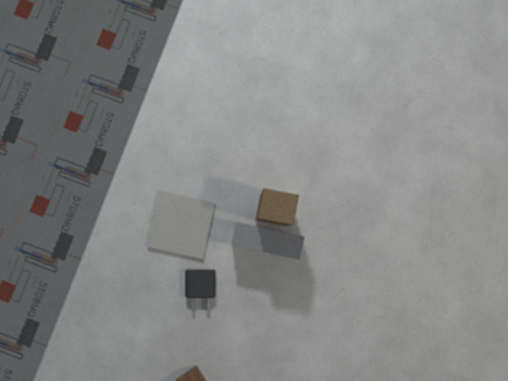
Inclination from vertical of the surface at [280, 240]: 90°
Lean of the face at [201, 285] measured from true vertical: 90°
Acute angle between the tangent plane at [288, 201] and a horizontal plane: 0°
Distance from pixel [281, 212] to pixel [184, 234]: 16.4 centimeters
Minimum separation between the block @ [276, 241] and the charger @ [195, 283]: 4.0 centimeters
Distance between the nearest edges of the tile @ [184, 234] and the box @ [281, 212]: 5.6 centimeters
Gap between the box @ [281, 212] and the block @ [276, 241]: 0.8 centimeters
